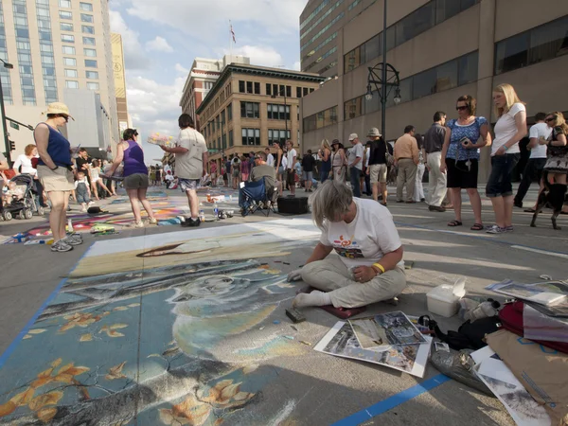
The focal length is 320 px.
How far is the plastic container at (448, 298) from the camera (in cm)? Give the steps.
Edges: (426, 294), (465, 294)
True size: about 25.6 cm
Apparent size = 465 - 426 = 39 px
Depth = focal length * true size / apparent size = 320 * 25.6 / 39 = 210.1 cm
